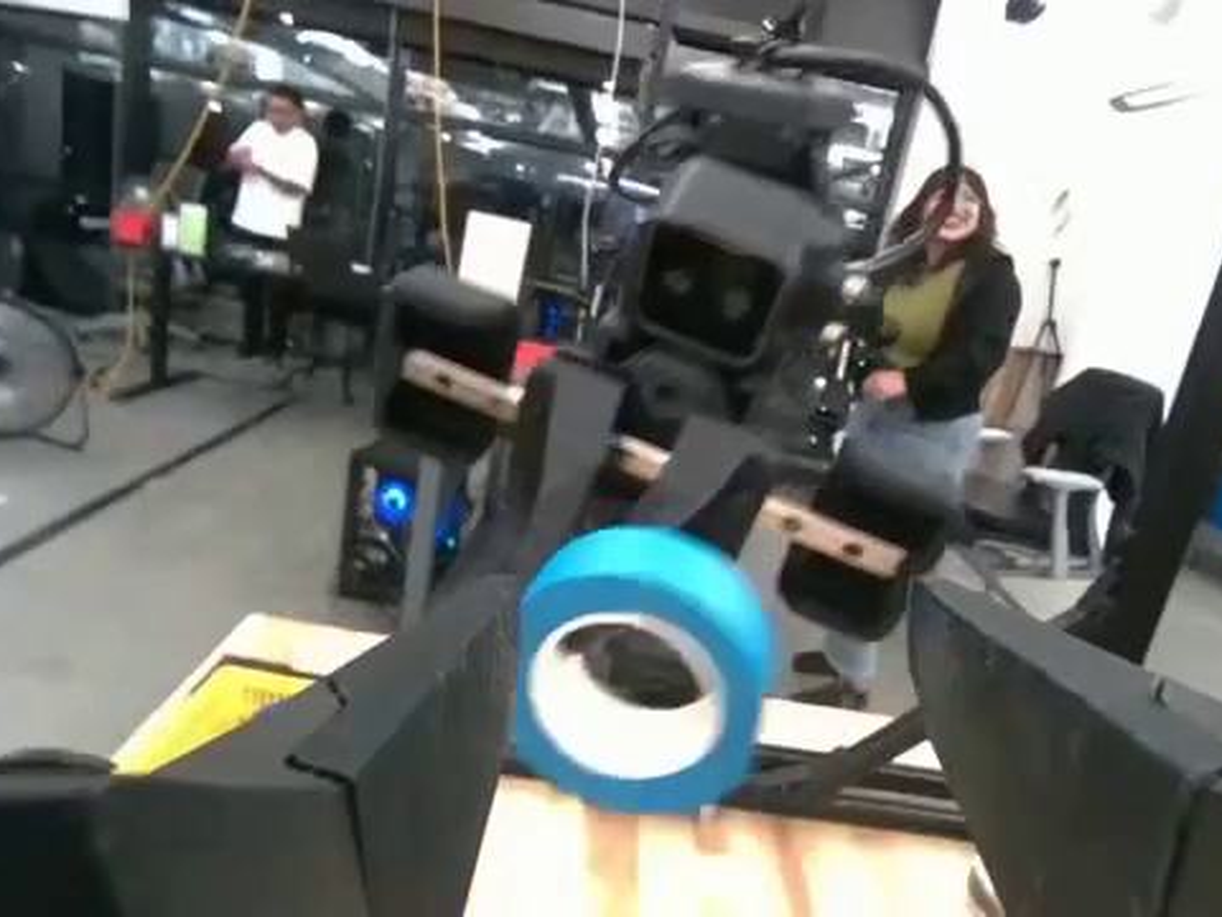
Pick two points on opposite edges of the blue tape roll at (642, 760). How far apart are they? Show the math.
Actual size ≈ 6.4 cm
Edge pixels: (639, 812), (653, 529)
Size in pixels = √((653 - 639)² + (812 - 529)²) = 283 px
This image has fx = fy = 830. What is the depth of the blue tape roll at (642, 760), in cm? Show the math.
Distance from the camera = focal length · actual size / size in pixels = 830 · 6.4 / 283 = 18.8 cm
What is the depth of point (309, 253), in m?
4.19
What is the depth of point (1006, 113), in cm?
420.6
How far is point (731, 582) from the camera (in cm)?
18.7
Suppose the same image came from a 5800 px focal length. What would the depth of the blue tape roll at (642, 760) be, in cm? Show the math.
Distance from the camera = focal length · actual size / size in pixels = 5800 · 6.4 / 283 = 131.2 cm
